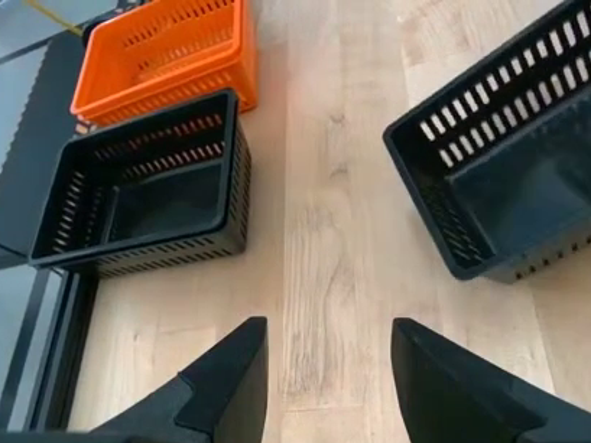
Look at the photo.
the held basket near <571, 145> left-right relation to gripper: Right.
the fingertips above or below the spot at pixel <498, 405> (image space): Above.
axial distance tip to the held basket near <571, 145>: 0.186 m.
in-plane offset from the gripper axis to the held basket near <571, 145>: 0.158 m to the right / 0.028 m up.
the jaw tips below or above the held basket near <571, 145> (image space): Below.
